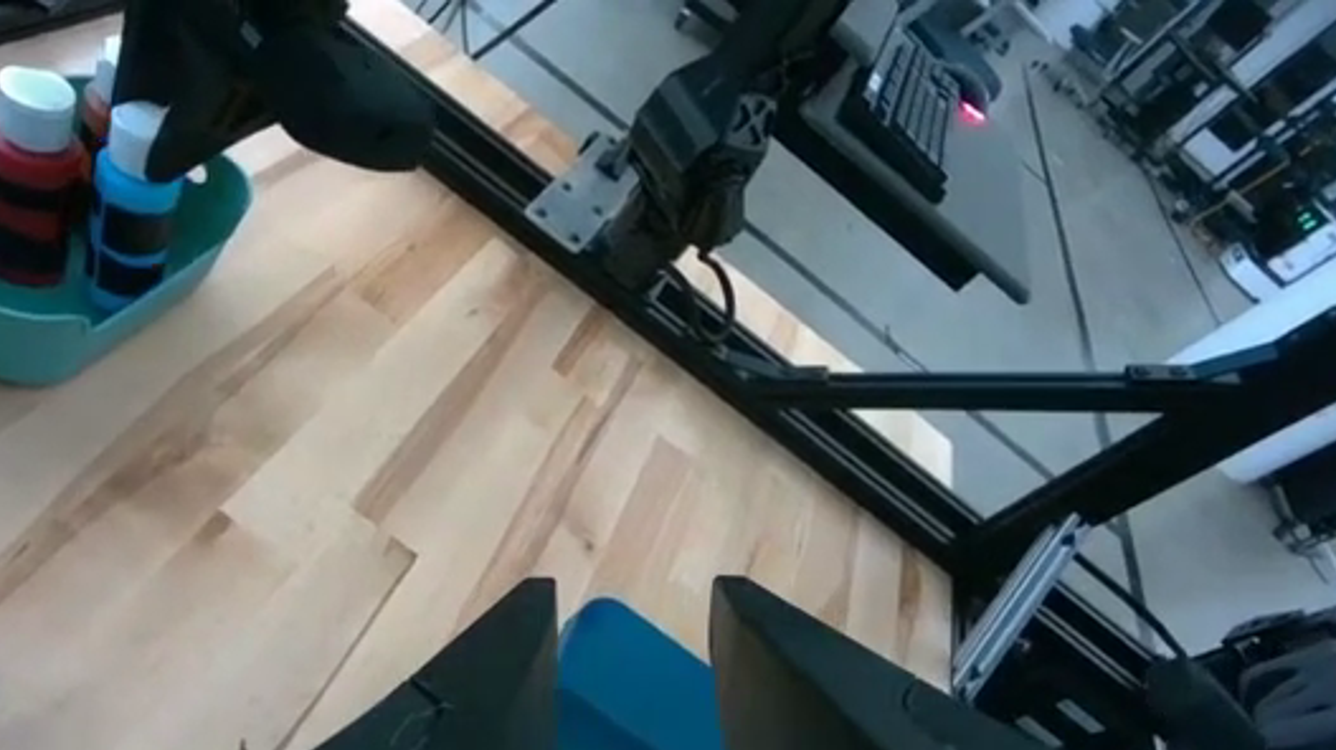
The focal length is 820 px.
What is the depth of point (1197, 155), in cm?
457.7
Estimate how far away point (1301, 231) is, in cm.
428.9
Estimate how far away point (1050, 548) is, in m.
0.593
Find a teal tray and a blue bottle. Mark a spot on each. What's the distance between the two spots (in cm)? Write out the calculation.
Teal tray: at (31, 333), depth: about 32.4 cm
Blue bottle: at (133, 203), depth: about 35.0 cm
Gap across the image: about 6.5 cm
Depth gap = 35.0 - 32.4 = 2.6 cm
Straight-line distance = sqrt(gap across the image^2 + depth gap^2) = sqrt(6.5^2 + 2.6^2) = 7.0 cm
